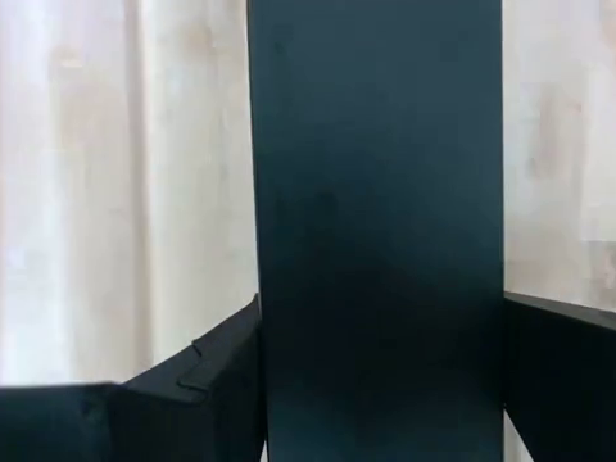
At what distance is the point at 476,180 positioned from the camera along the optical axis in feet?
0.265

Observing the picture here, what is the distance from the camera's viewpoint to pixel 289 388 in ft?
0.276

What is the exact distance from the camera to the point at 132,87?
7.18 inches

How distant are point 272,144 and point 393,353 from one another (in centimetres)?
4.8

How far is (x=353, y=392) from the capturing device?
0.084 meters

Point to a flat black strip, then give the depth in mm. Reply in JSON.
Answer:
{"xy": [374, 193], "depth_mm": 81}

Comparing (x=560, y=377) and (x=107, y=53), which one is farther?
(x=107, y=53)

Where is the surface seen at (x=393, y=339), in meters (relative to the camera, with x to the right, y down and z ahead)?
(0.017, 0.022, 0.083)

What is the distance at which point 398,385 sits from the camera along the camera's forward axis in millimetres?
84

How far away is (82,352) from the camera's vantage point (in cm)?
20.4

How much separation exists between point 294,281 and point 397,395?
0.104 ft

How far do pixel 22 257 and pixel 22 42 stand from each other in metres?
0.096

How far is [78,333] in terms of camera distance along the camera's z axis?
203 mm

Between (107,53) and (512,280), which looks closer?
(512,280)

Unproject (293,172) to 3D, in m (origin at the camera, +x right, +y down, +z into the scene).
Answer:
(-0.003, -0.011, 0.081)

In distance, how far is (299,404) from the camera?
8.4 centimetres

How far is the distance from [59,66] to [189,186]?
3.07 inches

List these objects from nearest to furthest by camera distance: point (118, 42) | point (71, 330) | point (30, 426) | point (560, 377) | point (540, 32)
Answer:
point (30, 426) < point (560, 377) < point (540, 32) < point (118, 42) < point (71, 330)
